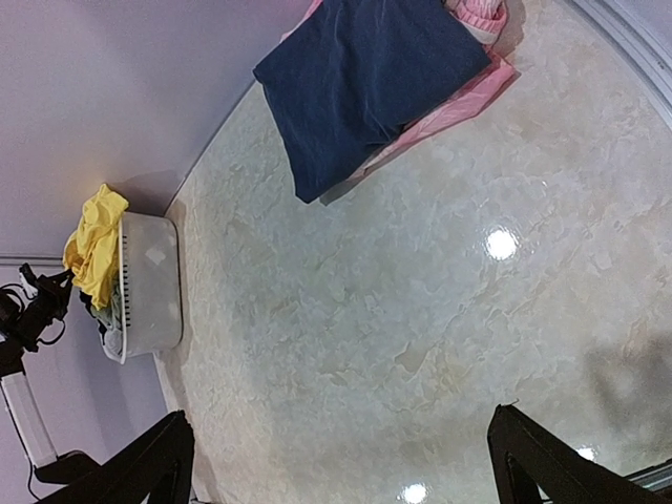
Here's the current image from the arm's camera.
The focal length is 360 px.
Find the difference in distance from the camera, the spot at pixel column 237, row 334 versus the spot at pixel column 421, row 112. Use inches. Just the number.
9.8
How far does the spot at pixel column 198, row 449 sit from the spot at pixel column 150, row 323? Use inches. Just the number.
12.7
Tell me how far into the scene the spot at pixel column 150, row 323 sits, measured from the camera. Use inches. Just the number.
25.6
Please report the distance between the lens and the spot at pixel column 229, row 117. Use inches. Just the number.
24.5
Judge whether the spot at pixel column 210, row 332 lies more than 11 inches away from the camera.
Yes.
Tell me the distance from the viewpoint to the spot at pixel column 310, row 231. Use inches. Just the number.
18.4
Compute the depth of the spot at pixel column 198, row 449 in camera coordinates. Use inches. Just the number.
27.6
